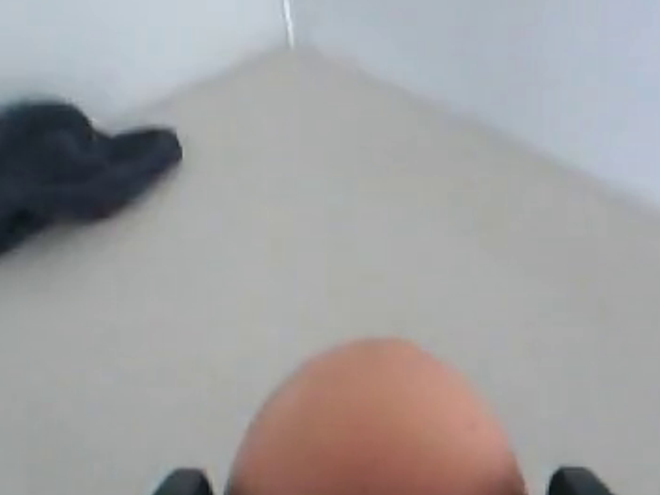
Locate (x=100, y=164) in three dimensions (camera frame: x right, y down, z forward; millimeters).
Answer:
(-155, -56, 642)

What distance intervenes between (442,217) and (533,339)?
0.12m

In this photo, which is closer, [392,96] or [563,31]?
[563,31]

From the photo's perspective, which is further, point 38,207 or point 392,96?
point 392,96

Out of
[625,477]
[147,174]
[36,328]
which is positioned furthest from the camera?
[147,174]

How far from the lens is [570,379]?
1.563 ft

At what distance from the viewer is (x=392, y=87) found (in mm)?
742

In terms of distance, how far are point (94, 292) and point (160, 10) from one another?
267 mm

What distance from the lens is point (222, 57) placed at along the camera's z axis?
800 mm

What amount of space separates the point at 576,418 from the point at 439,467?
37.7cm

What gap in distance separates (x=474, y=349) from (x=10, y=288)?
0.30m

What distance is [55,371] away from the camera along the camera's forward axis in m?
0.53

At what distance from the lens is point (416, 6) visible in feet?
2.28

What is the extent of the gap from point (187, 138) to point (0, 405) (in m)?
0.27

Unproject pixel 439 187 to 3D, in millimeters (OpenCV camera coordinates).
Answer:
(73, -40, 621)

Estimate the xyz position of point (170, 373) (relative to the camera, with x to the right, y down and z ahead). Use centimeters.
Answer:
(-8.9, 7.1, 52.1)

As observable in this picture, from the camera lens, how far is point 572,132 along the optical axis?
62.7 centimetres

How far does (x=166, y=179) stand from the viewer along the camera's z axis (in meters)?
0.68

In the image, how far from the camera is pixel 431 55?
0.71 metres

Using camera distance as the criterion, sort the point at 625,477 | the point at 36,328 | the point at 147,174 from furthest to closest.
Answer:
1. the point at 147,174
2. the point at 36,328
3. the point at 625,477

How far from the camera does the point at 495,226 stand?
1.907 feet

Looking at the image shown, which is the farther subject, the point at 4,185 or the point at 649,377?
the point at 4,185

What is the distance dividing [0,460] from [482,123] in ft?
1.31
